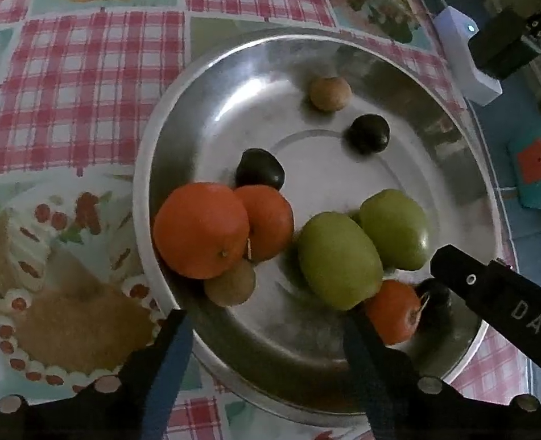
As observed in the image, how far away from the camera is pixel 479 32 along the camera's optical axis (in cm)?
26.1

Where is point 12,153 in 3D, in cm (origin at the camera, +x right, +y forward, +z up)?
(-14.3, 15.3, 3.7)

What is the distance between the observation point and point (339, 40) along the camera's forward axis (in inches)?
8.05

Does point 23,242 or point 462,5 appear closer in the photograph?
point 23,242

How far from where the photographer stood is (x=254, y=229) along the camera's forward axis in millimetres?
156

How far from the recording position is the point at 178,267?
133mm

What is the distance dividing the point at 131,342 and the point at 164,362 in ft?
0.265

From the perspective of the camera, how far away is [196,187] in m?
0.133

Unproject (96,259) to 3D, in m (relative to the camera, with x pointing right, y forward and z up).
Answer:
(-0.085, 0.157, -0.019)

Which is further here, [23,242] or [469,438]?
[23,242]

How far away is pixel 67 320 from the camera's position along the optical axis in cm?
14.4

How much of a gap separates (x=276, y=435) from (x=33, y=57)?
0.267m

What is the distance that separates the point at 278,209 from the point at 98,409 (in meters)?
0.116

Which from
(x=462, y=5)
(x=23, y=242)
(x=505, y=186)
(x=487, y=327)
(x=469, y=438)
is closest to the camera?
(x=469, y=438)

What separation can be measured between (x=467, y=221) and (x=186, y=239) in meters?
0.195

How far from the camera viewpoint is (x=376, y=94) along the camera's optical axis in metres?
0.229

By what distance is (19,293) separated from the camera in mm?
138

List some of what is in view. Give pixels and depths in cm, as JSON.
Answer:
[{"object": "steel plate", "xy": [316, 64], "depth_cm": 21.2}]
